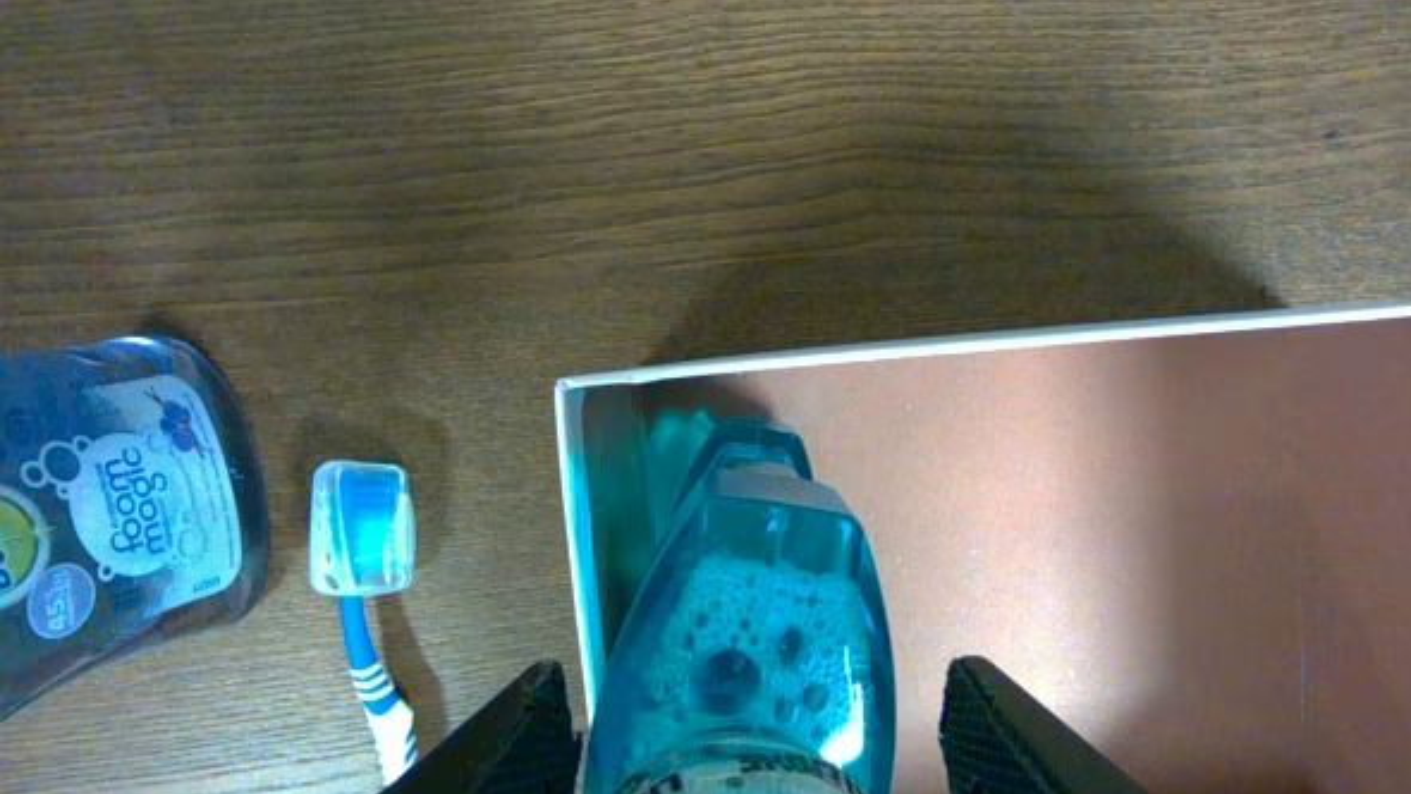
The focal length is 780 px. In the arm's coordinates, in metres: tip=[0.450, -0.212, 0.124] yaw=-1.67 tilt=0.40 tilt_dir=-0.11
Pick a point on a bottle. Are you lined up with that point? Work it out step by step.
Bottle: pixel (135, 529)
Where the gripper would land: (762, 518)
Gap right in the picture ≈ -0.141 m
Gap up in the picture ≈ 0.004 m
Picture right, in the arm's axes = (cos(yaw), sin(yaw)) = (cos(-1.67), sin(-1.67)) = (-0.099, -0.995)
Picture up, in the arm's axes = (-sin(yaw), cos(yaw)) = (0.995, -0.099)
Move = gap right * picture right + gap up * picture up = -0.141 * (-0.099, -0.995) + 0.004 * (0.995, -0.099) = (0.018, 0.140) m
New position = tip + move = (0.450, -0.212) + (0.018, 0.140) = (0.468, -0.072) m
Length of the move = sqrt(0.018^2 + 0.140^2) = 0.141 m
Lined up (within 0.02 m)? 0.141 >= 0.02, so no
